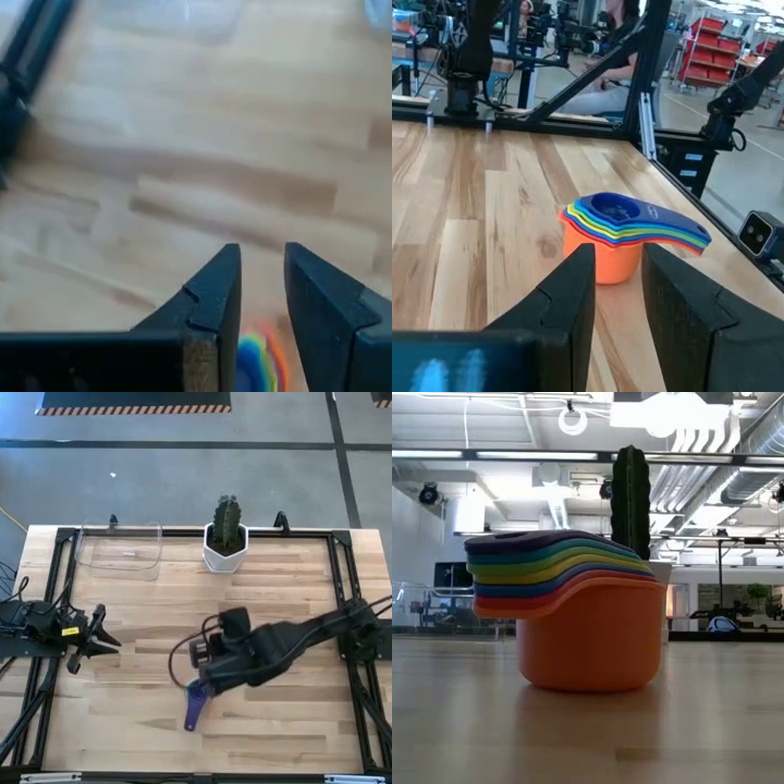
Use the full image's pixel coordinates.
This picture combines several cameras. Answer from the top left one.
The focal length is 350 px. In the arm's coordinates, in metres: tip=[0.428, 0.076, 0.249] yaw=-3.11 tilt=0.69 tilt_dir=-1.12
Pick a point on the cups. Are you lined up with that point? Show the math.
Cups: pixel (256, 357)
Where the gripper would land if lowered vertically: (327, 280)
Error right in the image ~ -0.053 m
Error up in the image ~ -0.061 m
Image right, in the arm's axes = (cos(yaw), sin(yaw)) = (cos(-3.11), sin(-3.11)) = (-1.000, -0.032)
Image up, in the arm's axes = (-sin(yaw), cos(yaw)) = (0.032, -1.000)
Move = error right * image right + error up * image up = -0.053 * (-1.000, -0.032) + (-0.061) * (0.032, -1.000) = (0.051, 0.063) m
Goal = tip + move = (0.428, 0.076) + (0.051, 0.063) = (0.479, 0.139) m
Distance to move = sqrt(0.051**2 + 0.063**2) = 0.081 m
Lined up (within 0.02 m)? 0.081 >= 0.02, so no
